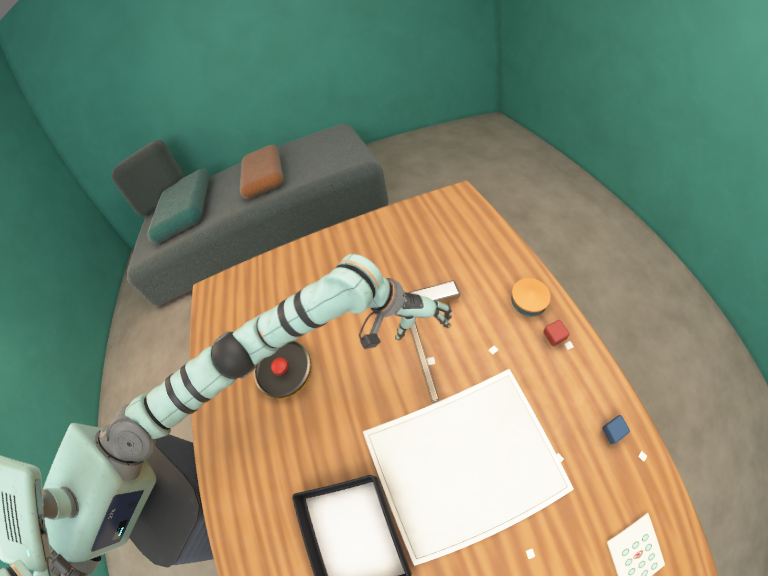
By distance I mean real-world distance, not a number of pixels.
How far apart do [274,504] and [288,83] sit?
2777mm

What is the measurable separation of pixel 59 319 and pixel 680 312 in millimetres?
4180

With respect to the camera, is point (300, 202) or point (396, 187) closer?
point (300, 202)

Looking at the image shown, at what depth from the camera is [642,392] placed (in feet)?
3.813

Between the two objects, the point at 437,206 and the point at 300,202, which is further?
the point at 300,202

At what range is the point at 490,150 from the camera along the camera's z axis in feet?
8.267

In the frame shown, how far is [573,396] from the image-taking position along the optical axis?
607mm

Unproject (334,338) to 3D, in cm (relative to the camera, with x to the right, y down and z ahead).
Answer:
(-12.8, 13.0, 80.6)

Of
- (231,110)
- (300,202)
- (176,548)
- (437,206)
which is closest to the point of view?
(176,548)

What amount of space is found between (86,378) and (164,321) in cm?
82.9

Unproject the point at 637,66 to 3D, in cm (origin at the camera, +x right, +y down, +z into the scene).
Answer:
(163.2, -142.6, 121.9)

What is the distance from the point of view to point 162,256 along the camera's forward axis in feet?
5.777

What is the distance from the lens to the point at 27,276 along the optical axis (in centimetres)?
119.2

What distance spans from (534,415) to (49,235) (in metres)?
3.151

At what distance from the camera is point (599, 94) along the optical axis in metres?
1.662

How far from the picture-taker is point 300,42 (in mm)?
1950

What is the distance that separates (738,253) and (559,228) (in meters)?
1.282

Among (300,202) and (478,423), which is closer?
(478,423)

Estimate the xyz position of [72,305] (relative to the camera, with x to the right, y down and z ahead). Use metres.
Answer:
(-2.423, 0.136, 1.625)

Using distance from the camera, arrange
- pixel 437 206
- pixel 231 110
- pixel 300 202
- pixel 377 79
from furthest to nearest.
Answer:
1. pixel 377 79
2. pixel 231 110
3. pixel 300 202
4. pixel 437 206

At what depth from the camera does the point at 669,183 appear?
142.6 cm

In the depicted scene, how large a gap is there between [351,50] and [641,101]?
2251mm

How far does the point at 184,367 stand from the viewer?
1.678 ft
